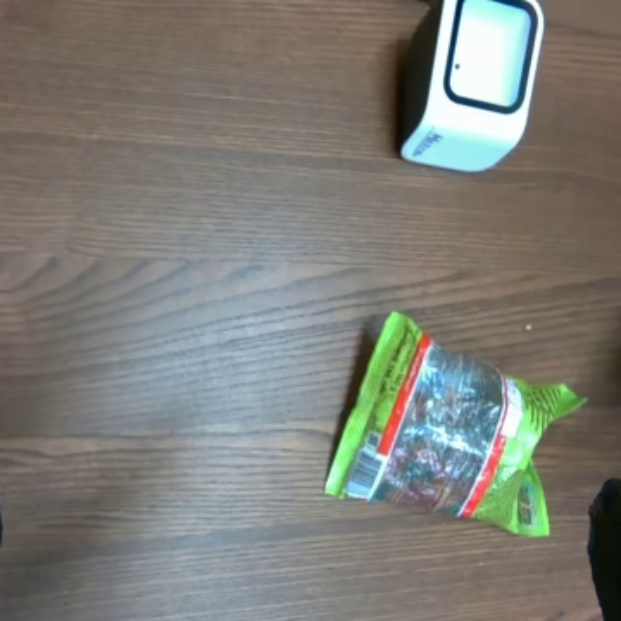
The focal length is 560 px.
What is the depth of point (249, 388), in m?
0.411
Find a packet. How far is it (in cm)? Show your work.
Pixel: (447, 421)
Opposite edges: (357, 402), (532, 449)
Span in the image = √((532 - 357)² + (449 - 402)²) = 181 px
True span ≈ 13.5 cm
Depth = focal length × true span / span in the image = 560 × 13.5 / 181 = 41.8 cm
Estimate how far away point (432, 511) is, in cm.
42.1
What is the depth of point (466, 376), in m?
0.413
